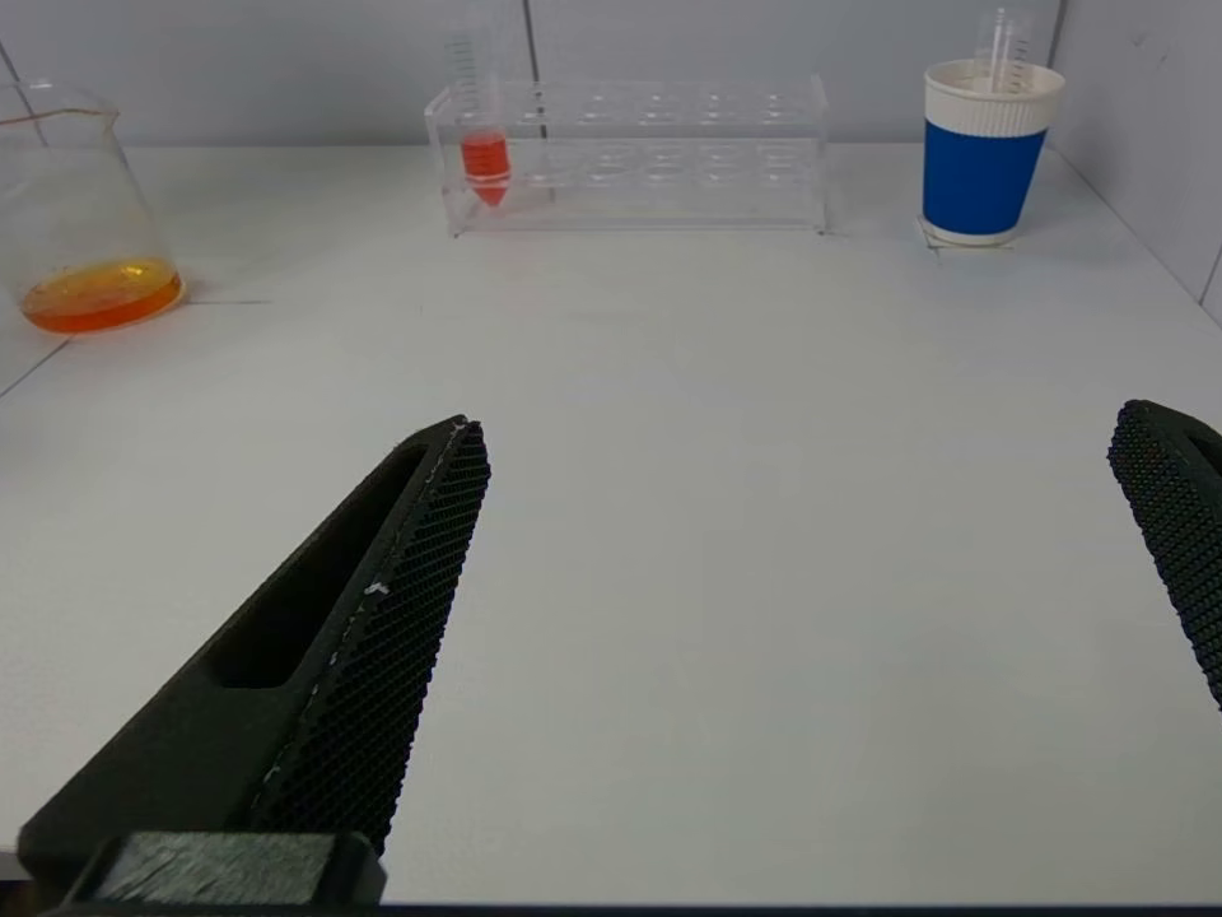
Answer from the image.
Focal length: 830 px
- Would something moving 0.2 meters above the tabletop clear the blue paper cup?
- Yep.
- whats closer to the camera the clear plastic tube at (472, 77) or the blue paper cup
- The blue paper cup.
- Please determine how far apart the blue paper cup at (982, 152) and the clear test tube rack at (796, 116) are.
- 0.239 meters.
